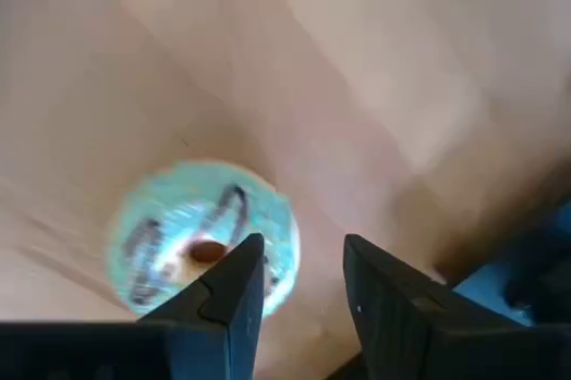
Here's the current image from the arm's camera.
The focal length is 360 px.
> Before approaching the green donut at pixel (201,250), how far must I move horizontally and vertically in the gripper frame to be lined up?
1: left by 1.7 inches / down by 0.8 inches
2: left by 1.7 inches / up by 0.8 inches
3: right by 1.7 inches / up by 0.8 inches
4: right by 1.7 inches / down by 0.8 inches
1: left by 1.7 inches / down by 0.8 inches
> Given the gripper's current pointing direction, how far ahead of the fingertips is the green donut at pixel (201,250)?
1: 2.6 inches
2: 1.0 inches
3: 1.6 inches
3: 1.6 inches
